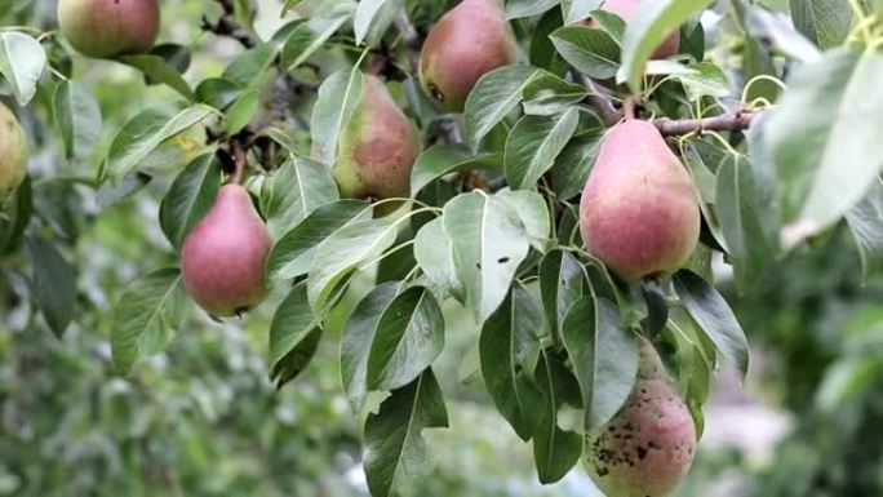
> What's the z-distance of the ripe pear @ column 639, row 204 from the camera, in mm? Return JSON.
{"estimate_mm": 1089}
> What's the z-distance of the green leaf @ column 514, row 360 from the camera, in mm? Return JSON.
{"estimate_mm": 1162}
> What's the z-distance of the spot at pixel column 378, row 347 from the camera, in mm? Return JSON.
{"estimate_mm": 1159}
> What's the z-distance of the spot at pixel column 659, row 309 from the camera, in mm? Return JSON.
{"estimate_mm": 1187}
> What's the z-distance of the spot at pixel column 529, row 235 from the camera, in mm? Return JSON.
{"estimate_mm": 1112}
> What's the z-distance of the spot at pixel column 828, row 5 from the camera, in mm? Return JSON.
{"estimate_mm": 1294}
